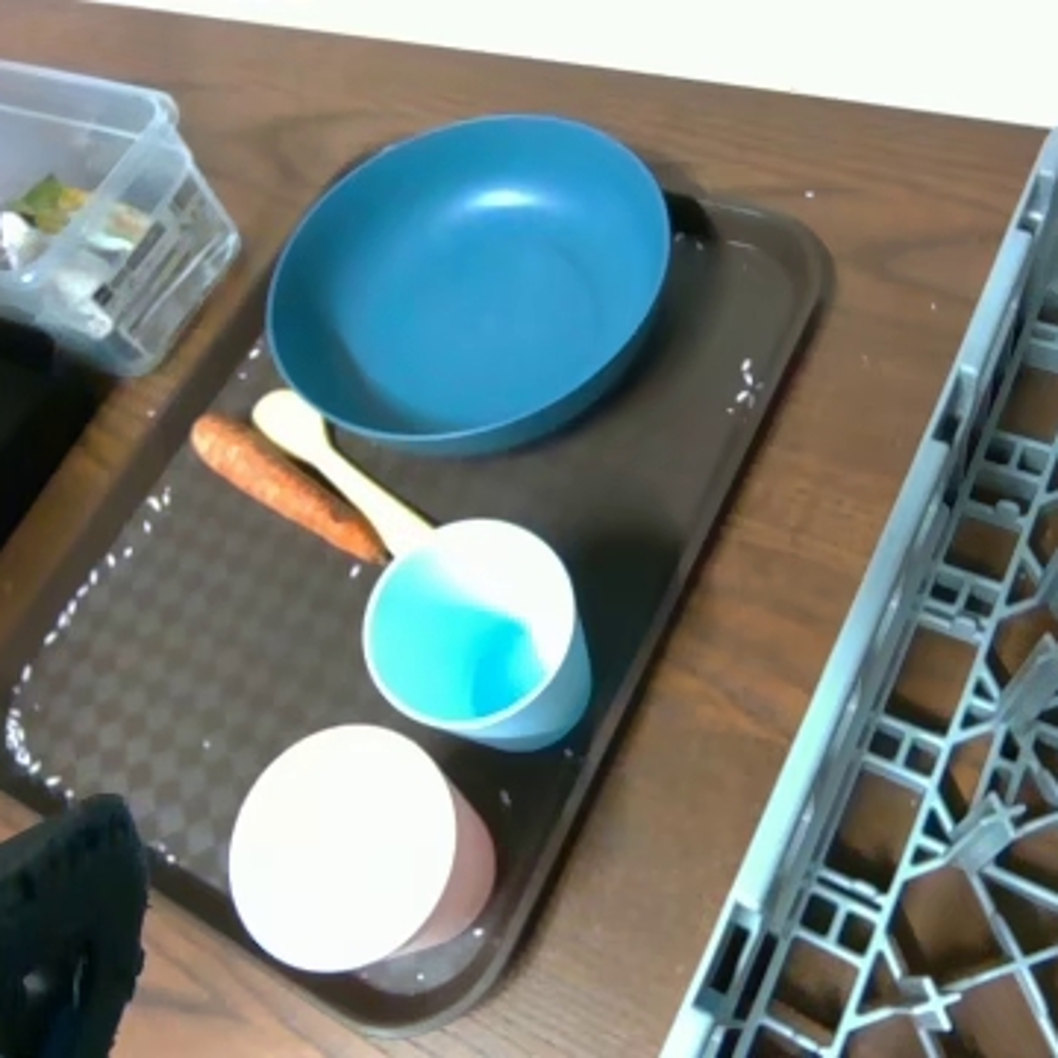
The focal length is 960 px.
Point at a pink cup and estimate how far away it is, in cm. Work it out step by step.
Position in the image: (362, 856)
Endpoints: (231, 881), (470, 811)
Size in pixels = √((470 − 231)² + (881 − 811)²) = 249 px
True size ≈ 8.1 cm
Distance from the camera = focal length × true size / size in pixels = 960 × 8.1 / 249 = 31.2 cm
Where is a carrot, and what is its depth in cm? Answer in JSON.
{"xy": [239, 454], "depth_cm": 46.4}
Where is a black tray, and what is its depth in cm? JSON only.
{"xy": [180, 662], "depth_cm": 44.9}
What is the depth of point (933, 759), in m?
0.354
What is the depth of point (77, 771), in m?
0.436
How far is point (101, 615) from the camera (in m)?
0.470
